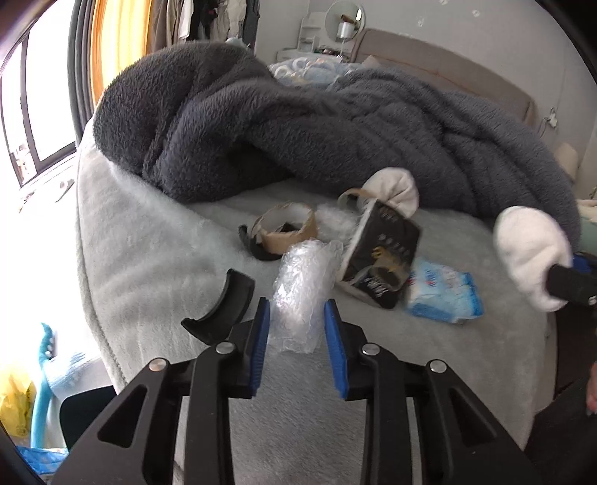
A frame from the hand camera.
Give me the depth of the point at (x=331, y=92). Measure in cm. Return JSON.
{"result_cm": 29.8}

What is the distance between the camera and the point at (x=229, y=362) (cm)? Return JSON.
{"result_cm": 7.3}

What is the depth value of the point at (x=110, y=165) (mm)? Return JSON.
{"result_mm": 254}

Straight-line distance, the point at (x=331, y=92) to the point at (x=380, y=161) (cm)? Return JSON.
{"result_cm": 16.2}

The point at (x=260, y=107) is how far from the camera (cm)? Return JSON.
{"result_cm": 16.3}

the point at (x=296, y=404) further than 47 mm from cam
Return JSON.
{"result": true}

